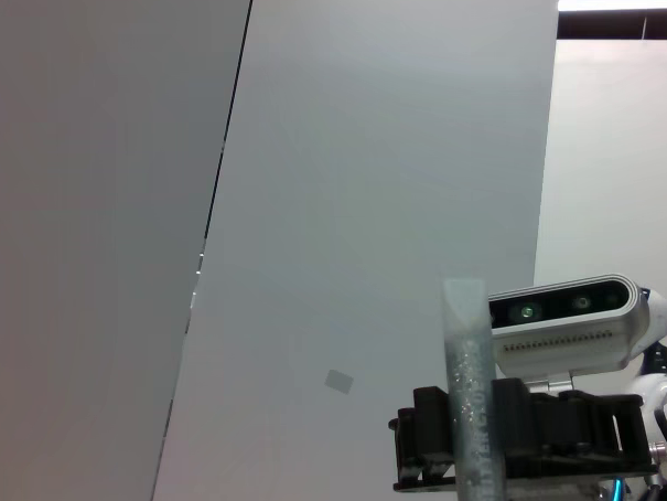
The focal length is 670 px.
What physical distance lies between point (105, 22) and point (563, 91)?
221.5cm

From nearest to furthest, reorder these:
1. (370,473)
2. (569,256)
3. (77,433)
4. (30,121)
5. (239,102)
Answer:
(30,121), (77,433), (370,473), (239,102), (569,256)

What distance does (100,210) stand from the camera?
2.088 feet

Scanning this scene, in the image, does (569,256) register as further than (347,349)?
Yes

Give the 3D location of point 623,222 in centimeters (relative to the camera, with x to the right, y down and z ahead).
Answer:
(100.0, -9.7, 235.7)

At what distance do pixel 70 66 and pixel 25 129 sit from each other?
3.08 inches

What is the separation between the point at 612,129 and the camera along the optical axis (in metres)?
2.453

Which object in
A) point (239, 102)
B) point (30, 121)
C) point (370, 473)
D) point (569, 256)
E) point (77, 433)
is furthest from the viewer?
point (569, 256)

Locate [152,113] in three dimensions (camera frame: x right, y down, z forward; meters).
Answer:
(-0.191, -0.145, 0.709)

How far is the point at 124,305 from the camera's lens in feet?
2.246

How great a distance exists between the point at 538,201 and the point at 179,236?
417mm

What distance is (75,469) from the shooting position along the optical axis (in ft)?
2.075

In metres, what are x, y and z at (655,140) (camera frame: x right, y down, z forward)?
(1.138, -0.389, 2.420)

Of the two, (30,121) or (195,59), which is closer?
(30,121)

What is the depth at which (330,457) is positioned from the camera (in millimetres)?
750

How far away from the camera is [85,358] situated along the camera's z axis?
0.631 m

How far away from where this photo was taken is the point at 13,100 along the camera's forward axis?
1.716 ft

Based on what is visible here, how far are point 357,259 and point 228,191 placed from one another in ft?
0.625

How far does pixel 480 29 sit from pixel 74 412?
642mm

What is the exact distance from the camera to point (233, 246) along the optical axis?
83.1 centimetres

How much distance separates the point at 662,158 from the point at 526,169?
6.121 ft

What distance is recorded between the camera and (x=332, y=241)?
0.812 meters

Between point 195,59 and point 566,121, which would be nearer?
point 195,59
